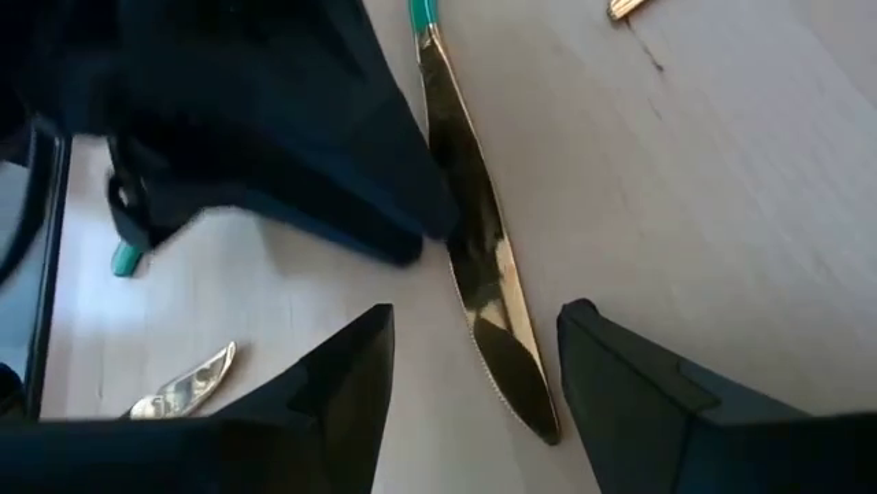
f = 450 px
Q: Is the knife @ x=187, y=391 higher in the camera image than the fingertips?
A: no
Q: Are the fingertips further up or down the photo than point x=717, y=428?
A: up
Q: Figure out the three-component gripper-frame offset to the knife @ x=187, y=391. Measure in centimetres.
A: 10.8 centimeters to the left, 5.6 centimeters down, 4.4 centimeters forward
